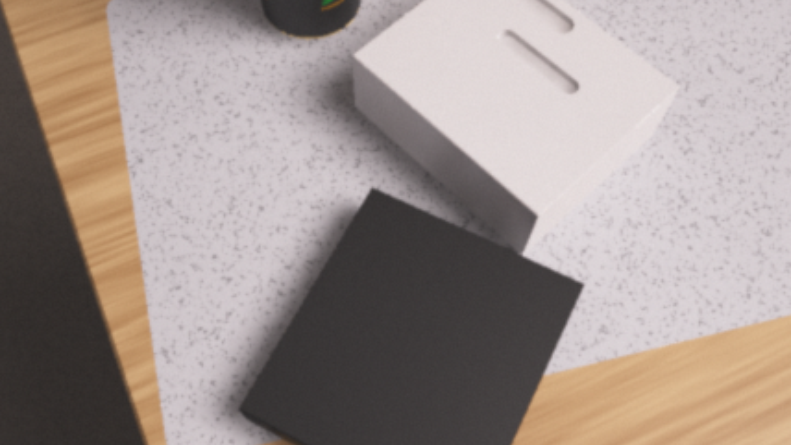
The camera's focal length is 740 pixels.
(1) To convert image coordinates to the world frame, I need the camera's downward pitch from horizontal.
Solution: 63 deg.
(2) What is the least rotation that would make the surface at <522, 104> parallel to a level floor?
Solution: 0 deg.
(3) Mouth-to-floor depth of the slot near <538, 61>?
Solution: 0.4 centimetres.
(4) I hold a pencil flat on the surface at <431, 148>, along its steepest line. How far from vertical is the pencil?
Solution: 0 deg.
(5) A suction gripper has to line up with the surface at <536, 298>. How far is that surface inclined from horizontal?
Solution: 0 deg.
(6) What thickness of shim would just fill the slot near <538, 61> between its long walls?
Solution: 0.9 centimetres.
